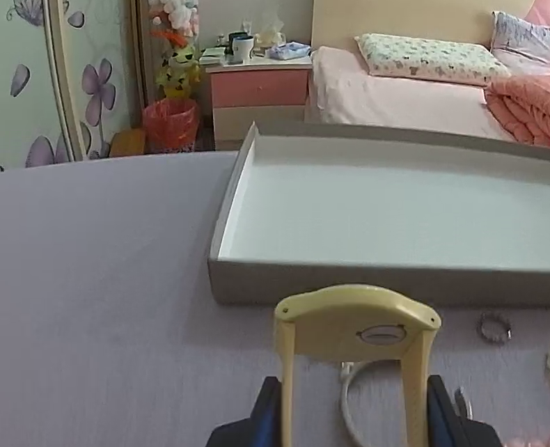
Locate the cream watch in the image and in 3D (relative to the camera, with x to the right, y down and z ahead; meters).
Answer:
[360,429], at (0.039, 0.098, 0.185)

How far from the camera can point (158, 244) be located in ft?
1.023

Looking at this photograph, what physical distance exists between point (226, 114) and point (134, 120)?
1.695 feet

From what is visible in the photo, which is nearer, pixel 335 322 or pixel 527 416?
pixel 335 322

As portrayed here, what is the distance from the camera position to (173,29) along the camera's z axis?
1.860 meters

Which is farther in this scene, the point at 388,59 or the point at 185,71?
the point at 185,71

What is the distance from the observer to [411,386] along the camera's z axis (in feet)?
0.342

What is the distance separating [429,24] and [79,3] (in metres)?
1.627

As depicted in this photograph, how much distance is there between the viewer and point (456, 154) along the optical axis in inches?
15.82

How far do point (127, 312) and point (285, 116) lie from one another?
1.796m

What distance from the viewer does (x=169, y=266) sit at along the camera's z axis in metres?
0.291

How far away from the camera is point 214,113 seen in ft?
6.410

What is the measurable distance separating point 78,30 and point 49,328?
1.506 m

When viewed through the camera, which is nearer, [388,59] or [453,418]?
[453,418]

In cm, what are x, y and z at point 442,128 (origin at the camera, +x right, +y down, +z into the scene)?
(52.0, -31.7, 127.1)

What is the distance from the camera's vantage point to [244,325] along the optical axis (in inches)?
9.62

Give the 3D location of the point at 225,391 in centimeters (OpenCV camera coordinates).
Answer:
(-2.8, 8.5, 20.7)

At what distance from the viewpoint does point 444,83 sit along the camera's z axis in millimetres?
1677
